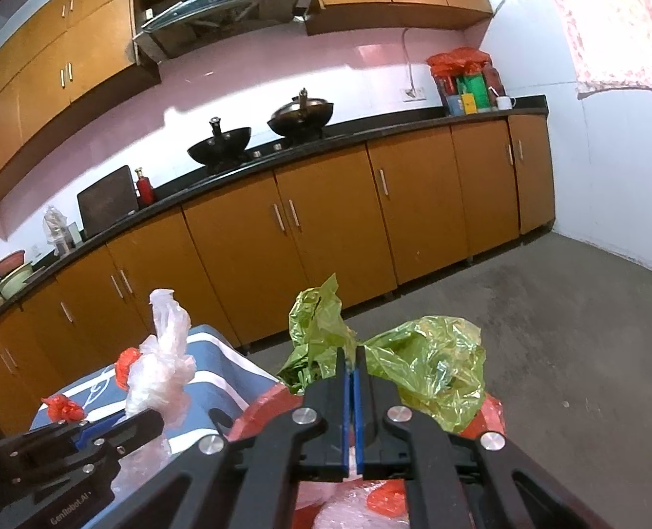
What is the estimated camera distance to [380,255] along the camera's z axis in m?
1.267

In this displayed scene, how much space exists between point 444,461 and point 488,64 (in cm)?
210.9

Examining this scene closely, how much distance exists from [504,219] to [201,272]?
4.774 feet

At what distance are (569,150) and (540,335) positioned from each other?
109.9 cm

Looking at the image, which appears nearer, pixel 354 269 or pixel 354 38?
pixel 354 269

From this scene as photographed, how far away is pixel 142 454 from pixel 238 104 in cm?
168.7

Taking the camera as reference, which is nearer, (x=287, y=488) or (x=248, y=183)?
(x=287, y=488)

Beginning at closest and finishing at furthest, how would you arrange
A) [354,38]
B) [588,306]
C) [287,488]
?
[287,488] → [588,306] → [354,38]

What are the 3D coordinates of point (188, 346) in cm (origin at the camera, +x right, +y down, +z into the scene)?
(-25.6, 14.7, 49.6)

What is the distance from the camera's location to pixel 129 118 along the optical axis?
51.41 inches

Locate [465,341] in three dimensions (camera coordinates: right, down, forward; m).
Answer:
(0.070, 0.039, 0.137)

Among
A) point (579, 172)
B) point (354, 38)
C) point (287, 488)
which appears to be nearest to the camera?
point (287, 488)

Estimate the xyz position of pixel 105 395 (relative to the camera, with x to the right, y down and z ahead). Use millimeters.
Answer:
(-425, 235, 411)

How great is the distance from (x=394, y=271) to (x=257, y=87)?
1235 mm

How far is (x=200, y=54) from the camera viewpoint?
1284 mm

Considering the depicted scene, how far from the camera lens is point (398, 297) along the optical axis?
136.7cm

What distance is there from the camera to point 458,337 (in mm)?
139

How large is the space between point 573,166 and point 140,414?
74.40 inches

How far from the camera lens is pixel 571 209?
4.170 feet

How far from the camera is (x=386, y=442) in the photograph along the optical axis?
0.230 ft

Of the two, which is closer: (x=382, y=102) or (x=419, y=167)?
(x=419, y=167)

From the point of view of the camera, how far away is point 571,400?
1.832 ft

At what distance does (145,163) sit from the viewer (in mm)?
1410
